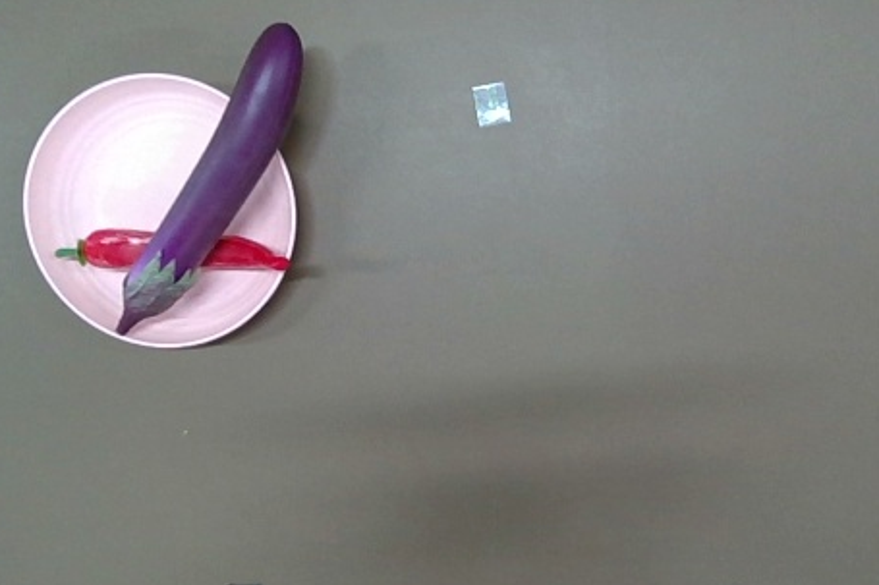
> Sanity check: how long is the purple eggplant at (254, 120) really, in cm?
23.2 centimetres.
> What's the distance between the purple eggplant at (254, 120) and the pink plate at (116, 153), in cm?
13.3 centimetres.
